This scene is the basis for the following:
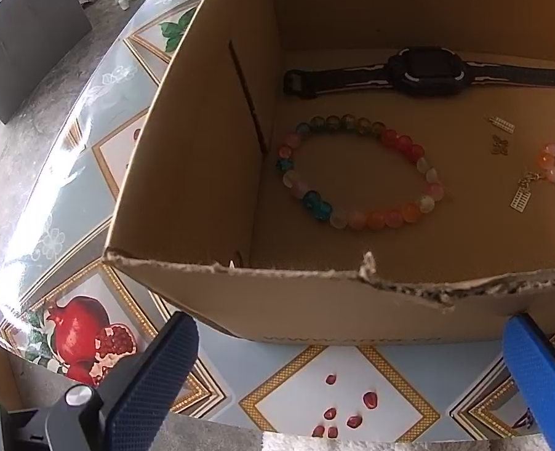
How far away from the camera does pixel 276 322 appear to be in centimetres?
12.4

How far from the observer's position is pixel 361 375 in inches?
6.61

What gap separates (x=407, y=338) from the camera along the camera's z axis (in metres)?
0.14

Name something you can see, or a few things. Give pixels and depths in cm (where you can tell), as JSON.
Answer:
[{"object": "open cardboard box", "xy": [285, 293], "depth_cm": 8.7}, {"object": "multicoloured bead bracelet", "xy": [360, 171]}, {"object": "black watch", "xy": [432, 76], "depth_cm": 22.1}, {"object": "tabletop", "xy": [346, 392], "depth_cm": 16.6}]

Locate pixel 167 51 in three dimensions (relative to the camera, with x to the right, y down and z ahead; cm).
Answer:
(-10.7, -15.5, 31.1)

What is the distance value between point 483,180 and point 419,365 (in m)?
0.11

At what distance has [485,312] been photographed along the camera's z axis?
0.299 ft

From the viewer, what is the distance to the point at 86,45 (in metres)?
1.29

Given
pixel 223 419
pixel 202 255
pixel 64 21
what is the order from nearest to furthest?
pixel 202 255
pixel 223 419
pixel 64 21

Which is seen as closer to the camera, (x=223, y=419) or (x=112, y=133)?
(x=223, y=419)

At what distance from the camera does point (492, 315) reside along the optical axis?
0.10m

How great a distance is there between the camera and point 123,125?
27.6cm

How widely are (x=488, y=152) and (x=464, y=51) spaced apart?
9.9 cm

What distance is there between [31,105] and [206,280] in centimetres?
152.6

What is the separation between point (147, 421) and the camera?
3.08 inches

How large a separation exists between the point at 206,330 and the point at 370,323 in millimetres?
107

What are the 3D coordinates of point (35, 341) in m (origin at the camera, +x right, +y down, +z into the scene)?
(-0.167, 0.077, 0.209)

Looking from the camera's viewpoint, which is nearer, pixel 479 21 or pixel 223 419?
pixel 223 419
